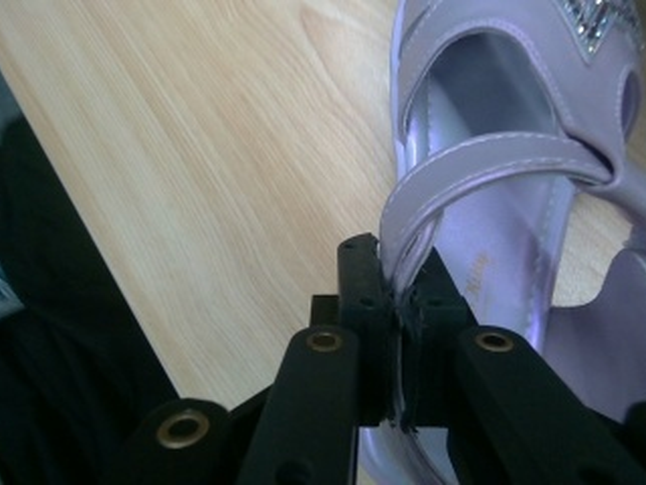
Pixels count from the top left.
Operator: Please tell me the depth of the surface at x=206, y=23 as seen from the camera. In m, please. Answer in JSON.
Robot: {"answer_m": 0.192}
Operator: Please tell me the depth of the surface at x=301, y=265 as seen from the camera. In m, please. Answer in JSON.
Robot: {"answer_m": 0.163}
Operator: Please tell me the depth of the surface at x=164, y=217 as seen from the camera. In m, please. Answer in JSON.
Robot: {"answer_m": 0.181}
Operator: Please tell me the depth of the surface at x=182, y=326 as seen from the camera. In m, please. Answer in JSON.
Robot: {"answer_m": 0.172}
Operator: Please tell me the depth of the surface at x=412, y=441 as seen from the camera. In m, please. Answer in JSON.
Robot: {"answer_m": 0.086}
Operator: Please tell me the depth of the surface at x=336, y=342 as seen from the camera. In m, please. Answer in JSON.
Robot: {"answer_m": 0.073}
